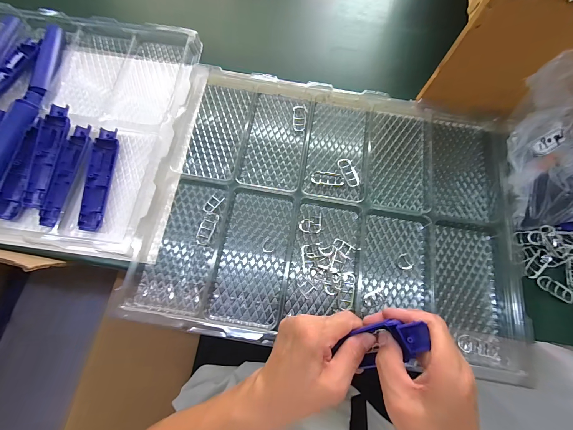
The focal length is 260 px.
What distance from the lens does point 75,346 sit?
2.348 ft

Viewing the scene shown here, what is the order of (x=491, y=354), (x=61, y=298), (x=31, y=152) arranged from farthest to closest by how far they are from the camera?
(x=61, y=298), (x=31, y=152), (x=491, y=354)

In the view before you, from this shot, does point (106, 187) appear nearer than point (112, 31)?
Yes

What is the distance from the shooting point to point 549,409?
1.716 feet

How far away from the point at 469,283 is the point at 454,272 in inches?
0.98

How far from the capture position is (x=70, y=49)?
19.41 inches

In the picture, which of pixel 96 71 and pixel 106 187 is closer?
pixel 106 187

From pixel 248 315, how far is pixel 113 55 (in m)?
0.538

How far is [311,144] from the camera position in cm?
45.4

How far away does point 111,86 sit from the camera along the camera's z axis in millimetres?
473

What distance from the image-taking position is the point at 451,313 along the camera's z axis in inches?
14.69

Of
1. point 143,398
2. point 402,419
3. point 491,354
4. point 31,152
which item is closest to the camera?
point 402,419

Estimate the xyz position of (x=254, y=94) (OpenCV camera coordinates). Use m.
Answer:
(-0.058, -0.221, 0.478)

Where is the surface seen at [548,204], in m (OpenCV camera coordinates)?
(0.397, -0.016, 0.394)

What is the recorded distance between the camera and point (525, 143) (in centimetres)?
40.6

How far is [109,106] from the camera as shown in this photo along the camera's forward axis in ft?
1.506

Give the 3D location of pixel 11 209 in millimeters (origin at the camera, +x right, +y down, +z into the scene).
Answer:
(-412, -9, 390)

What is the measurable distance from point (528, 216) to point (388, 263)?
0.228 m

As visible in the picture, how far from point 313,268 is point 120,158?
1.179 ft

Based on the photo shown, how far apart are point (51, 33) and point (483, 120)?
2.691ft

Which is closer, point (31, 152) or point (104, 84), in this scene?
point (31, 152)

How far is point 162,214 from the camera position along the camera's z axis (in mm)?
399

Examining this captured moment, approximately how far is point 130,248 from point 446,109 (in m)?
0.581
